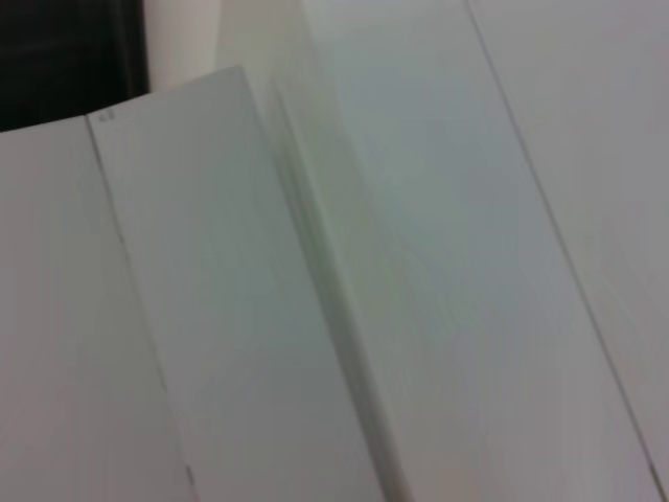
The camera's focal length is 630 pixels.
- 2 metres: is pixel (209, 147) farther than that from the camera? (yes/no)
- no
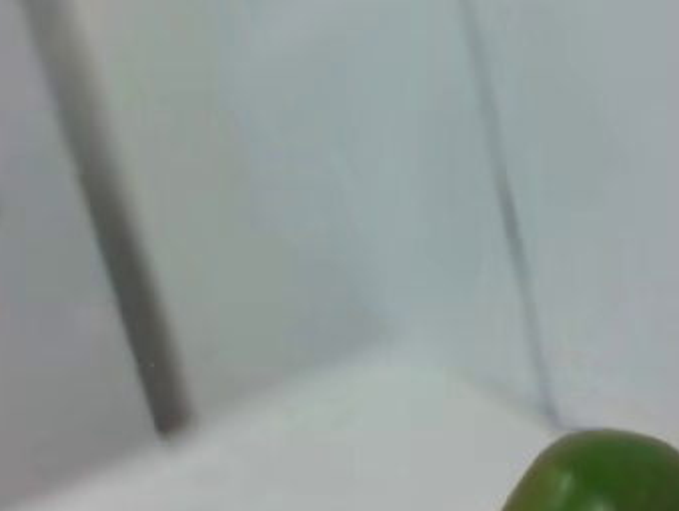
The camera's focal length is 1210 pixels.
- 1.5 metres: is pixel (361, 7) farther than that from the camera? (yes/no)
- no
